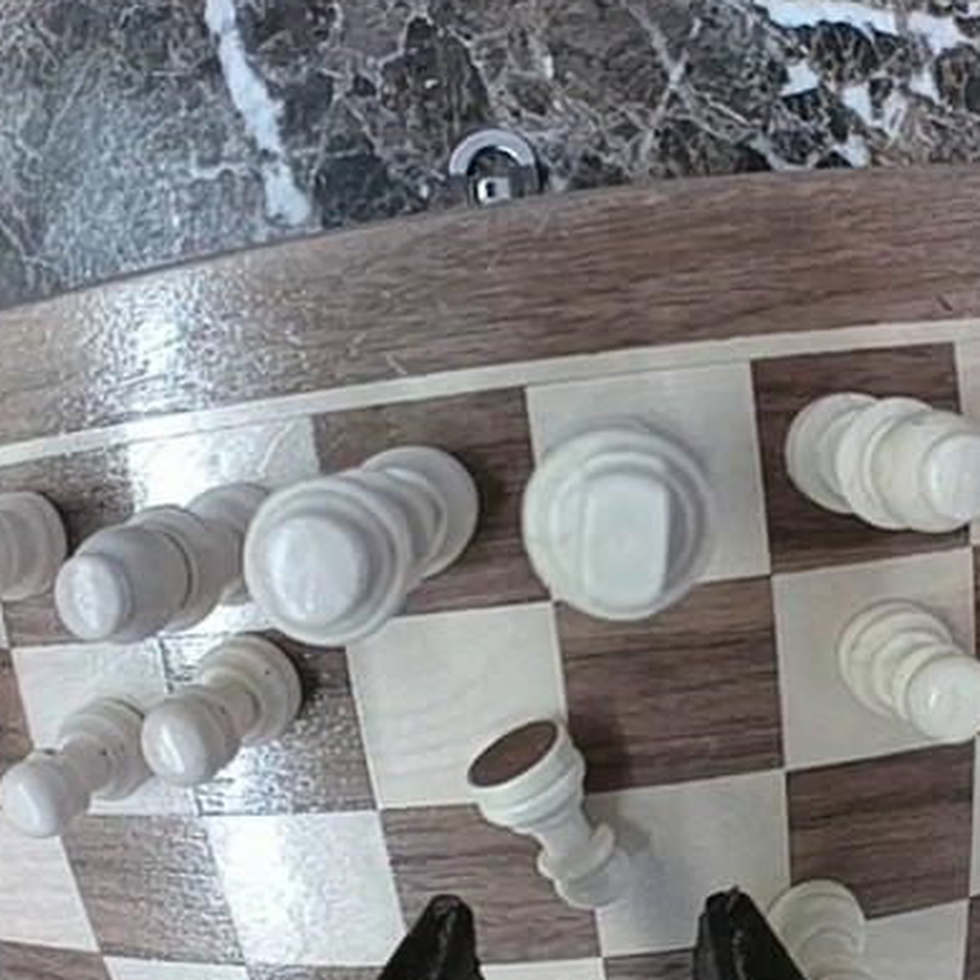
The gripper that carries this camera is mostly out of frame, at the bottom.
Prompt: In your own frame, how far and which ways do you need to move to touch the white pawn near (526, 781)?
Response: 0.8 centimeters left, 0.7 centimeters up and 2.0 centimeters forward to get there.

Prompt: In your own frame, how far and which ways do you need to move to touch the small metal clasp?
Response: 2.0 centimeters left, 8.0 centimeters up and 8.5 centimeters forward to get there.

